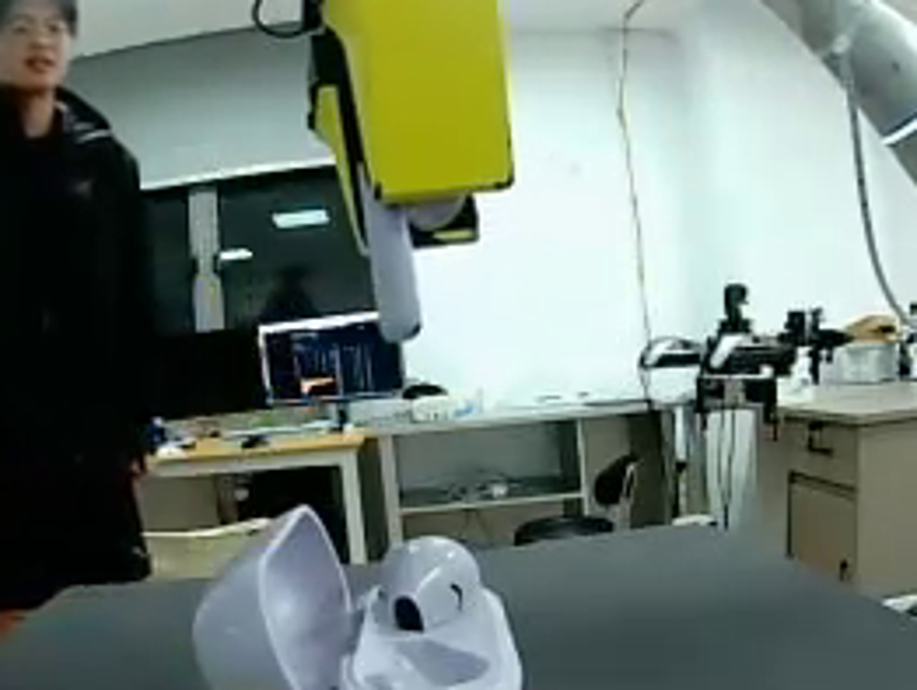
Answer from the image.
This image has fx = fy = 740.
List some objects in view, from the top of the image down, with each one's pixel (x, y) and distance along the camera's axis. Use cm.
1. computer monitor: [334, 359], 280.1 cm
2. computer monitor: [211, 373], 278.5 cm

